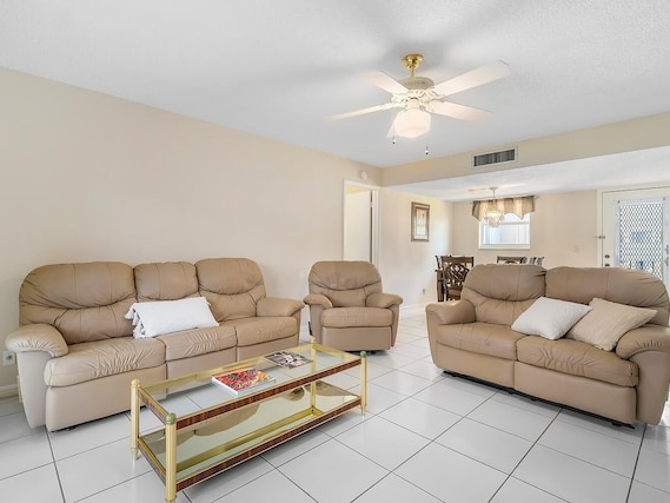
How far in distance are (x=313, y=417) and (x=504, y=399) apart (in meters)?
1.52

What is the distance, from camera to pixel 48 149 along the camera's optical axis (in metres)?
2.63

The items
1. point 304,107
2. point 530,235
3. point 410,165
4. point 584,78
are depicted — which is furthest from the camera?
point 530,235

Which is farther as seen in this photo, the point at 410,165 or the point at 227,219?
the point at 410,165

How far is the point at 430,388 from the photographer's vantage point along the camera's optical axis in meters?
2.82

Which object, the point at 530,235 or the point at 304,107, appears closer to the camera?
the point at 304,107

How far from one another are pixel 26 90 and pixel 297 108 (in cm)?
210

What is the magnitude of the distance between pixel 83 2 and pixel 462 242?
6.90 m

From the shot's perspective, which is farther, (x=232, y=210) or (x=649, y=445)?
(x=232, y=210)

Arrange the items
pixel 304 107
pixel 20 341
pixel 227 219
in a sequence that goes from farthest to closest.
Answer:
pixel 227 219
pixel 304 107
pixel 20 341

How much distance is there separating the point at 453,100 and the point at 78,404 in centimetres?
358

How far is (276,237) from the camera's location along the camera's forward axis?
4.19 m

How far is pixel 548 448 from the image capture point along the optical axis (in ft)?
6.62

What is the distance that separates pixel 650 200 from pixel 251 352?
5.94 m

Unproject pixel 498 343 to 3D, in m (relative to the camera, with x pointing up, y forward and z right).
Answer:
(-0.70, 2.68, 1.25)

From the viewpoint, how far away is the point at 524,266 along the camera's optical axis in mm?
3232

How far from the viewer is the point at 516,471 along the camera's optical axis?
1.79 metres

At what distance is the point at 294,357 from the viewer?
239 cm

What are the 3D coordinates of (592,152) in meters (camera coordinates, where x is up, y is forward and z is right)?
(1.02, 3.67, 2.66)

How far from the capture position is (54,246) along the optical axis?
2655 mm

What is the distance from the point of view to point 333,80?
2.63 metres

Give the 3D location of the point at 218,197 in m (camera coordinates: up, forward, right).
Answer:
(0.58, 3.65, -1.26)

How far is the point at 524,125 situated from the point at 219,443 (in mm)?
3894
